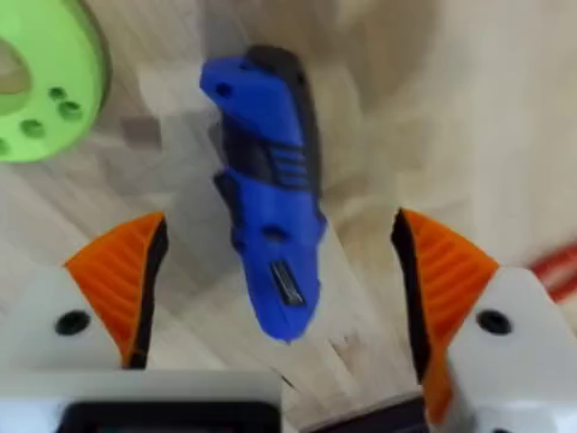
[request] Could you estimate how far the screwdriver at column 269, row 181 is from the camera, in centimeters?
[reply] 20.9 cm
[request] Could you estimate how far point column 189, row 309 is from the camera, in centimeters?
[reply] 32.7 cm
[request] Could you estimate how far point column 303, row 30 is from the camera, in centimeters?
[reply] 19.7 cm
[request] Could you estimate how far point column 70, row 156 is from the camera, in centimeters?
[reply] 22.0 cm
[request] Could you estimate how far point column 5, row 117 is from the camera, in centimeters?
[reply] 17.8 cm
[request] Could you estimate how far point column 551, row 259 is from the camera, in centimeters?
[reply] 36.5 cm
